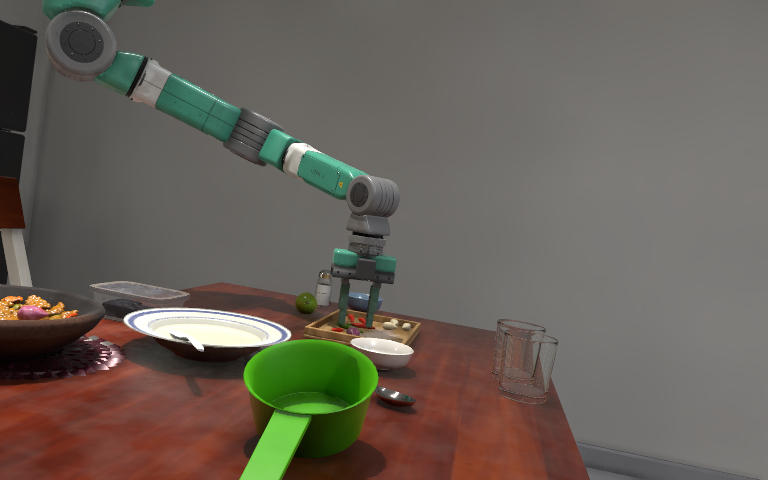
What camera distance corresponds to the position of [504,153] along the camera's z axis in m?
2.823

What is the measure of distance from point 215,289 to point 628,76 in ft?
6.935

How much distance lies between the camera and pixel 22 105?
2.251 m

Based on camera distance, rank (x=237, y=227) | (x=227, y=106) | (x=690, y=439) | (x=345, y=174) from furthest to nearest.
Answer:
1. (x=237, y=227)
2. (x=690, y=439)
3. (x=227, y=106)
4. (x=345, y=174)

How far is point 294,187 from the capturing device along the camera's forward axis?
9.852 feet

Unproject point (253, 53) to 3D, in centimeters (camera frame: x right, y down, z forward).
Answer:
(-64.1, -91.6, 302.9)

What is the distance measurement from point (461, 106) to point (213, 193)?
1289 millimetres

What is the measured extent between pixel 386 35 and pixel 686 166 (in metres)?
1.474

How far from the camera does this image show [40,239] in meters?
3.255

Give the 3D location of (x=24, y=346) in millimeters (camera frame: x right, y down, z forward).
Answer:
(-398, 118, 683)

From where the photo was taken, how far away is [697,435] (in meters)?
2.696

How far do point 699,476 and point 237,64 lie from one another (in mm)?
2849

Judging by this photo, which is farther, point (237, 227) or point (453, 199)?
point (237, 227)

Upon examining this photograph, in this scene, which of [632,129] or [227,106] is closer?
[227,106]

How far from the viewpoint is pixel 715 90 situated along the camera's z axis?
266.1cm

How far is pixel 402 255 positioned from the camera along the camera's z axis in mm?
2914

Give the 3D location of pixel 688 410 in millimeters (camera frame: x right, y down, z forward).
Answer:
(1334, 747, 2701)

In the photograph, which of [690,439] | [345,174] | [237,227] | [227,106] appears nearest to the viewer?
[345,174]

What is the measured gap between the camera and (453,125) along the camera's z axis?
286.2 cm

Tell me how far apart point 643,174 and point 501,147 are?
0.629 m

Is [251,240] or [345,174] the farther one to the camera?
[251,240]

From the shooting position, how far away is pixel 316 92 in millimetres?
2976

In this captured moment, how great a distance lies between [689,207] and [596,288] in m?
0.528
